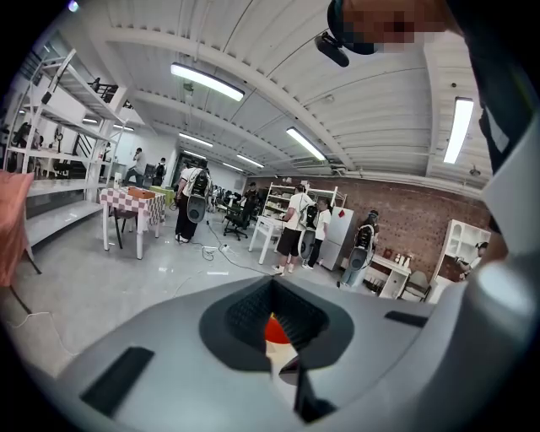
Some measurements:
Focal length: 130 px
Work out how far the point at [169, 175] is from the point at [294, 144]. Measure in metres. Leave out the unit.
5.08
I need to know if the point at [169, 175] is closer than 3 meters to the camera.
No.
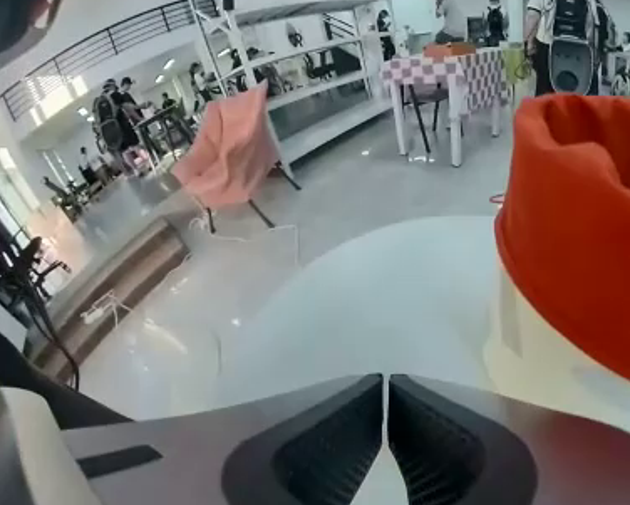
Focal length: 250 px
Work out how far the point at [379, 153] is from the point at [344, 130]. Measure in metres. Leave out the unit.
0.58
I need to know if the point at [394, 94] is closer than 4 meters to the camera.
Yes.
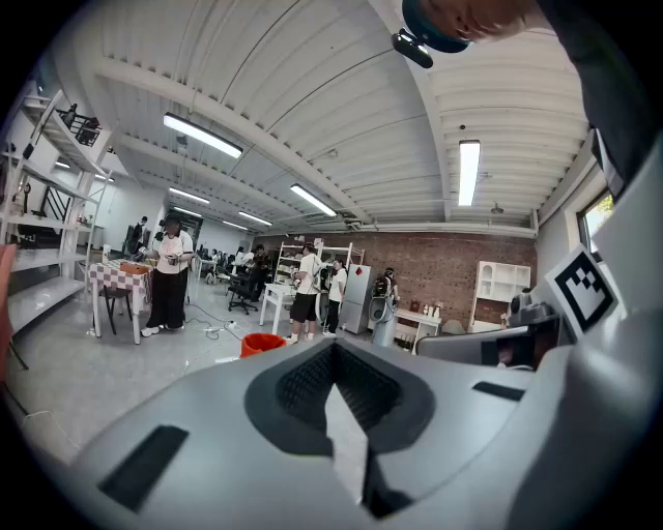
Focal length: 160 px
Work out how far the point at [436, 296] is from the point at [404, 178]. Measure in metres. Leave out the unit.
2.31
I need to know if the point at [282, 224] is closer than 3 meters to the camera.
No.
